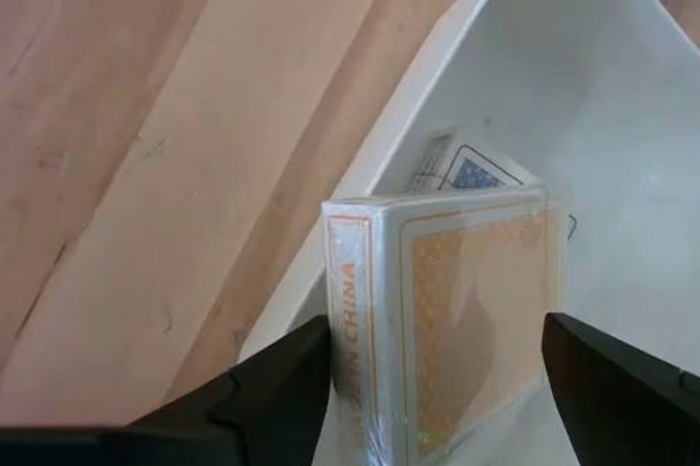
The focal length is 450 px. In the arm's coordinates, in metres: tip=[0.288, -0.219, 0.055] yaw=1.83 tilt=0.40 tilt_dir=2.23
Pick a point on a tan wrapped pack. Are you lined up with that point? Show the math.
Tan wrapped pack: pixel (439, 318)
Where the gripper would land: (443, 331)
Offset right in the picture ≈ -0.004 m
Offset up in the picture ≈ 0.005 m
Picture right, in the arm's axes = (cos(yaw), sin(yaw)) = (cos(1.83), sin(1.83)) = (-0.256, 0.967)
Picture up, in the arm's axes = (-sin(yaw), cos(yaw)) = (-0.967, -0.256)
Move = offset right × picture right + offset up × picture up = -0.004 × (-0.256, 0.967) + 0.005 × (-0.967, -0.256) = (-0.004, -0.005) m
New position = tip + move = (0.288, -0.219) + (-0.004, -0.005) = (0.284, -0.224) m
Length of the move = √((-0.004)² + (-0.005)²) = 0.006 m
Lined up (within 0.02 m)? 0.006 < 0.02, so yes
